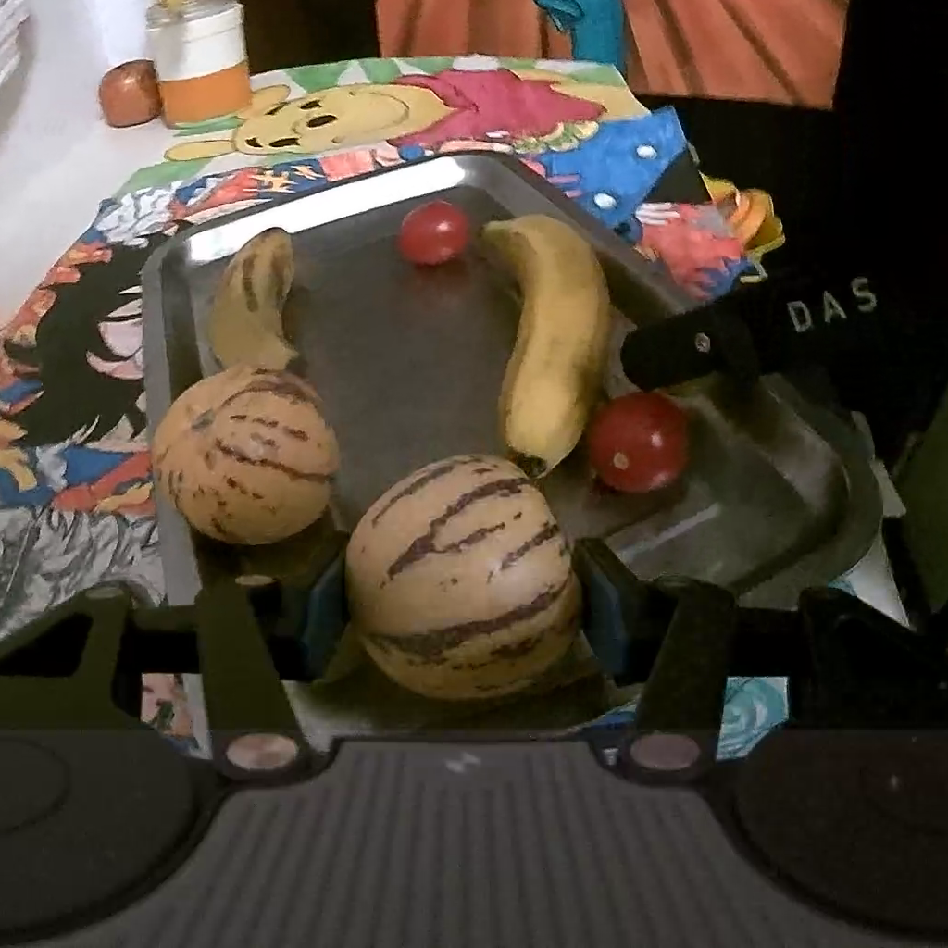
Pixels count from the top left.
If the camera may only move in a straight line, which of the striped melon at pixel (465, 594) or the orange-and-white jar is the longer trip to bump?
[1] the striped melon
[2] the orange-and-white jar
[2]
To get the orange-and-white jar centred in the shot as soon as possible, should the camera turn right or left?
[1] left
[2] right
[1]
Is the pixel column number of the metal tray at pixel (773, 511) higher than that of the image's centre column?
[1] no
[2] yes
[2]
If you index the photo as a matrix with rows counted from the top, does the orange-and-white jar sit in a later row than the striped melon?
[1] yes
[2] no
[2]
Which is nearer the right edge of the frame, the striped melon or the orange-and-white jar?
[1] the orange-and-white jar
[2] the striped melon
[2]
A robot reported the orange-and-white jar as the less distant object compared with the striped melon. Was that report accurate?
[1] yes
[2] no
[2]
